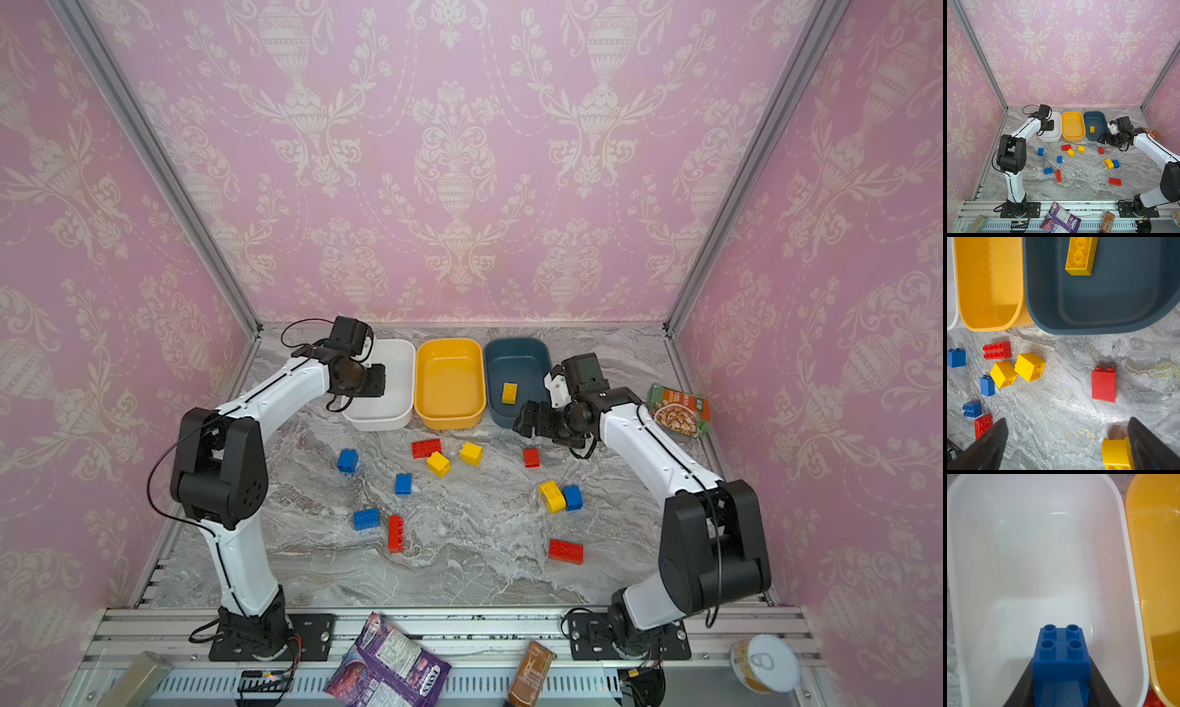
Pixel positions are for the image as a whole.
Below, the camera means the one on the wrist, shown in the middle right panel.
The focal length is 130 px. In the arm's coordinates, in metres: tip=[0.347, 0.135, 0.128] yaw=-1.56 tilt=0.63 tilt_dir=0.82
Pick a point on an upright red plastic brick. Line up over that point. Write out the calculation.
Upright red plastic brick: at (1103, 386)
Spot straight below the gripper: (1098, 385)
Offset right in the image ~ 0.007 m
Offset up in the image ~ 0.000 m
Image right, in the arm's axes = (cos(yaw), sin(yaw)) = (cos(-1.56), sin(-1.56)) = (0.011, -1.000)
Image up, in the arm's axes = (-sin(yaw), cos(yaw)) = (1.000, 0.011)
Move = offset right * image right + offset up * image up = 0.007 * (0.011, -1.000) + 0.000 * (1.000, 0.011) = (0.000, -0.007) m
Goal = tip + move = (0.347, 0.135) + (0.000, -0.007) = (0.347, 0.128) m
Length of the move = sqrt(0.000**2 + (-0.007)**2) = 0.007 m
Already lined up (within 0.02 m)? 0.007 < 0.02, so yes
